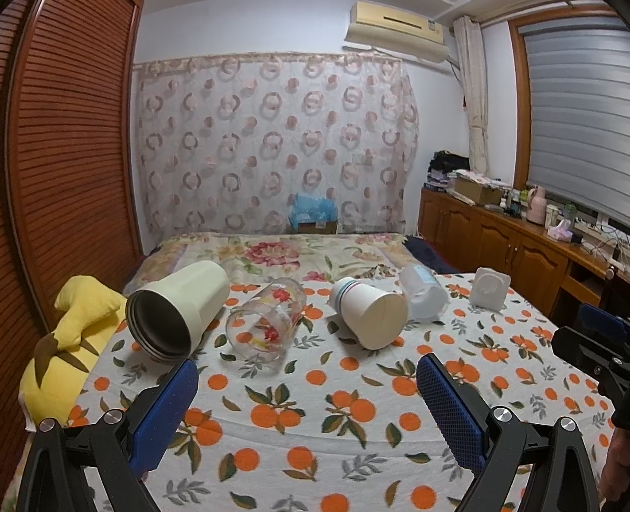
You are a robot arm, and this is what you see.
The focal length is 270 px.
[request] what is distance of the cream tumbler located at (178,310) to the camera
Options: 0.369 metres | 0.230 metres | 0.592 metres | 0.949 metres
[reply] 0.230 metres
[request] Please tell me the depth of the orange-print cloth located at (309,428) as seen from the camera.
Options: 0.198 metres | 0.074 metres | 0.121 metres
[reply] 0.198 metres
[request] What's the distance to the spot at (179,167) from the camera position?
Options: 4.107 metres | 1.897 metres | 8.893 metres | 0.876 metres
[reply] 1.897 metres
[request] From this vantage point, how far off is the white paper cup located at (368,312)?
Options: 0.041 metres | 0.146 metres | 0.276 metres | 0.078 metres
[reply] 0.276 metres
[request] Out of the white square container located at (490,288) and the spot at (193,297), which one is the farther away?
Options: the spot at (193,297) | the white square container located at (490,288)
[reply] the white square container located at (490,288)
[request] Does the camera see the spot at (422,140) at a greater distance than the spot at (130,322)?
Options: No | Yes
[reply] Yes
